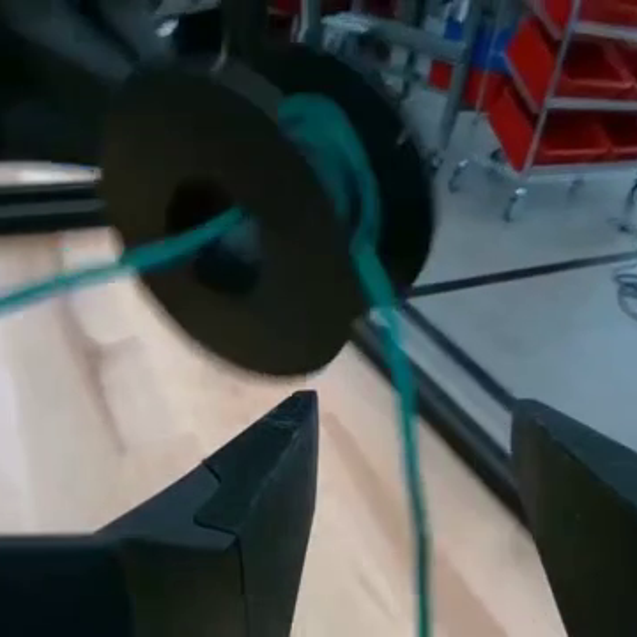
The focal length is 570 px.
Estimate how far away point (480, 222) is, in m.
2.874
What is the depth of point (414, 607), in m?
0.271
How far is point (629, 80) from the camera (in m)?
2.938
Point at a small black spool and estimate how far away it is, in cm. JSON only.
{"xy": [266, 298], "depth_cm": 11.5}
